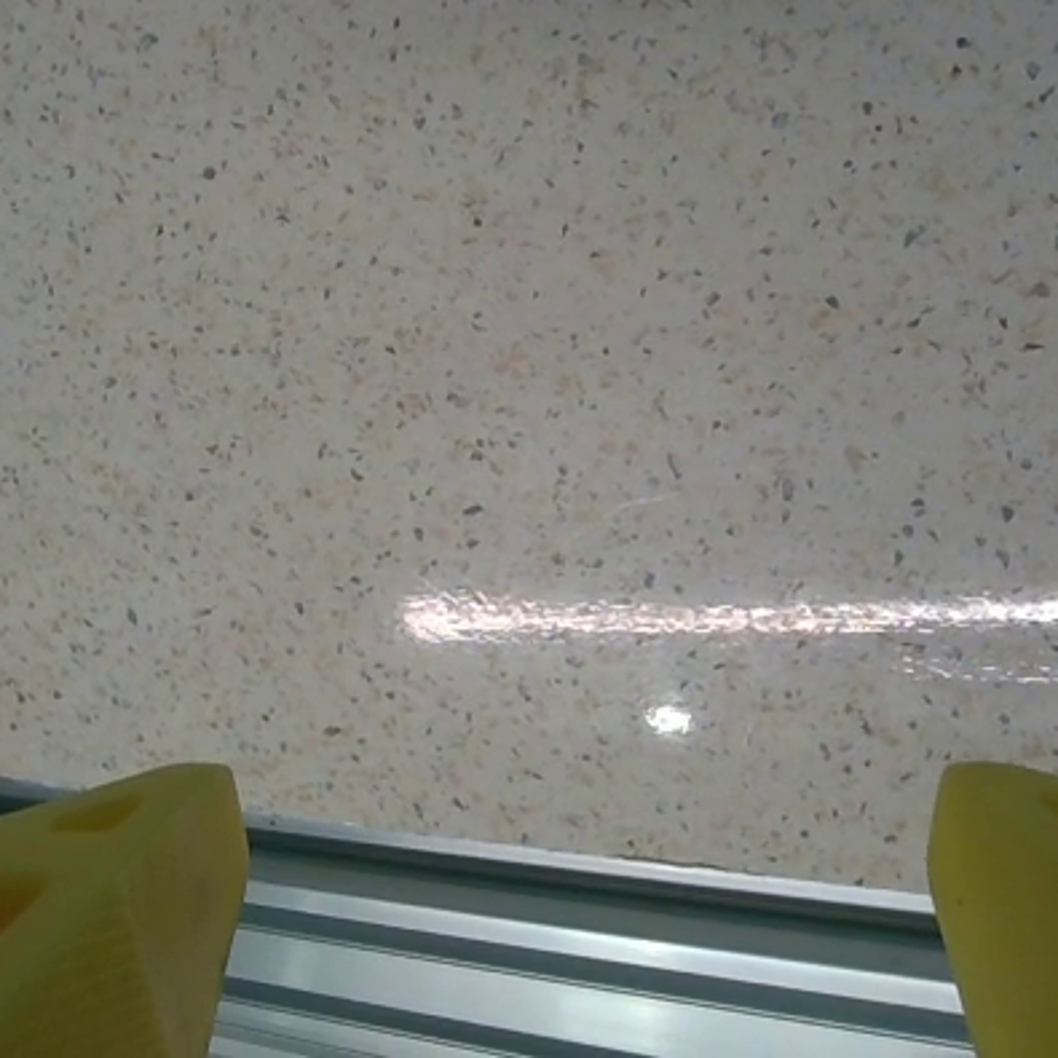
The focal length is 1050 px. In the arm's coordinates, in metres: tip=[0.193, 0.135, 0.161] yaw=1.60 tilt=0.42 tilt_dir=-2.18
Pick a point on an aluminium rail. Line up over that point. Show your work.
Aluminium rail: pixel (593, 925)
Spot straight below the gripper: (811, 440)
Offset right in the image ~ -0.054 m
Offset up in the image ~ -0.139 m
Image right, in the arm's axes = (cos(yaw), sin(yaw)) = (cos(1.60), sin(1.60)) = (-0.029, 1.000)
Image up, in the arm's axes = (-sin(yaw), cos(yaw)) = (-1.000, -0.029)
Move = offset right * image right + offset up * image up = -0.054 * (-0.029, 1.000) + (-0.139) * (-1.000, -0.029) = (0.141, -0.050) m
Target = tip + move = (0.193, 0.135) + (0.141, -0.050) = (0.334, 0.085) m
Distance to move = sqrt(0.141**2 + (-0.050)**2) = 0.150 m
Lined up before moving (within 0.02 m)? 0.150 >= 0.02, so no
